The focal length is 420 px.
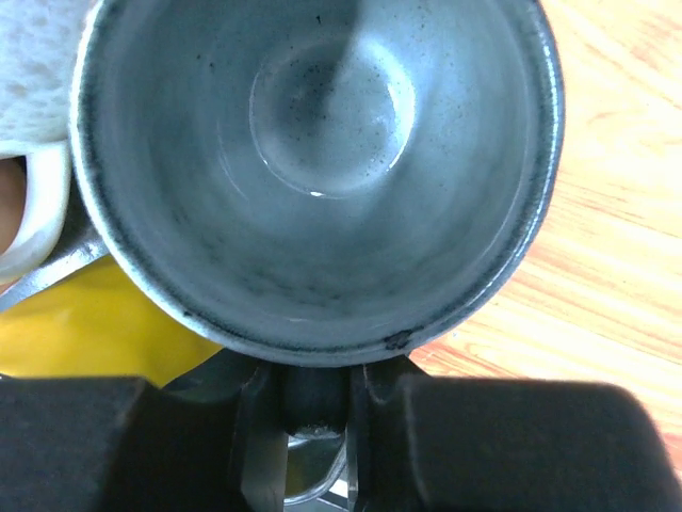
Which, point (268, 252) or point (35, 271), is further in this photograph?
point (35, 271)

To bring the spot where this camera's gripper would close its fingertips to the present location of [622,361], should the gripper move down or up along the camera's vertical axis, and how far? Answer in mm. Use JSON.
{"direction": "down", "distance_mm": 26}

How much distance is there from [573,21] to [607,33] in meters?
0.01

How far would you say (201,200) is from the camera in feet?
0.33

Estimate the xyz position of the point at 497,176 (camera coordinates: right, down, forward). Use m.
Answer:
(0.034, -0.017, 0.089)

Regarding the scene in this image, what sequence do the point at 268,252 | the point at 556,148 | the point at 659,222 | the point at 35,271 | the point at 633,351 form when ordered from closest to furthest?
the point at 556,148, the point at 268,252, the point at 659,222, the point at 633,351, the point at 35,271

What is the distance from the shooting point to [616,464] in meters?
0.03

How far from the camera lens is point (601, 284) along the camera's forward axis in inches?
6.38

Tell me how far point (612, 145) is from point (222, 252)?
13.4 centimetres

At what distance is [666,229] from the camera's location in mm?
150

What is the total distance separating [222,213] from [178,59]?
37mm

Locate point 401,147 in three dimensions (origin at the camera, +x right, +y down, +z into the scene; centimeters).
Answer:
(1.8, -3.1, 12.0)

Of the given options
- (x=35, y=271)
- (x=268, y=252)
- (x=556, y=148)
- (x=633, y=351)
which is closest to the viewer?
(x=556, y=148)

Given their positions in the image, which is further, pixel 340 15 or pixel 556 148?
pixel 340 15

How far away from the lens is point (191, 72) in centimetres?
9.8

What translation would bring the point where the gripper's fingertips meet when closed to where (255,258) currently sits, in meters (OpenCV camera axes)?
(-0.014, -0.018, -0.046)

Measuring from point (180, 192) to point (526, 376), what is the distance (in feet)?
0.54

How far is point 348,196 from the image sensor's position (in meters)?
0.12

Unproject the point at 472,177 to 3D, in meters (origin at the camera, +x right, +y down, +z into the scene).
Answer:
(0.031, -0.018, 0.096)

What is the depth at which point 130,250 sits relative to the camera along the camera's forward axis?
3.07 inches

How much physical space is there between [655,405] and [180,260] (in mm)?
210

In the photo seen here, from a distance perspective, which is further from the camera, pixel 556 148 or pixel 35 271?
pixel 35 271

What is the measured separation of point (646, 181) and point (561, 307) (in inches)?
2.20

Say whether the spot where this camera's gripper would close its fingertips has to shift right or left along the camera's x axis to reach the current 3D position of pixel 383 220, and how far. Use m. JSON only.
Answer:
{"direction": "right", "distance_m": 0.019}

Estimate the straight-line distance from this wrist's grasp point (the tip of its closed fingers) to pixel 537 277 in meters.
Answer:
0.09

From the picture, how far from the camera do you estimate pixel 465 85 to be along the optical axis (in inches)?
3.82

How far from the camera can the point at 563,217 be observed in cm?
15.3
